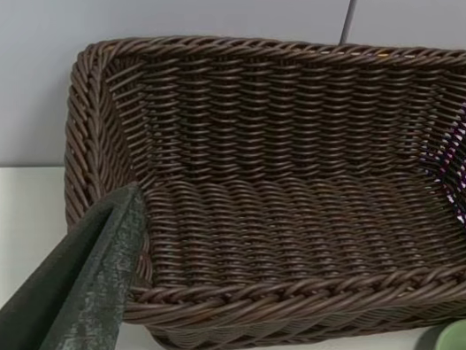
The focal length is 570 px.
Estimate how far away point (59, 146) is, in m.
0.40
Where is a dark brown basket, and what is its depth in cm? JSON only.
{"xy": [356, 174], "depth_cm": 44.3}
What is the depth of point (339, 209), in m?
0.41
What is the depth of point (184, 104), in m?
0.37
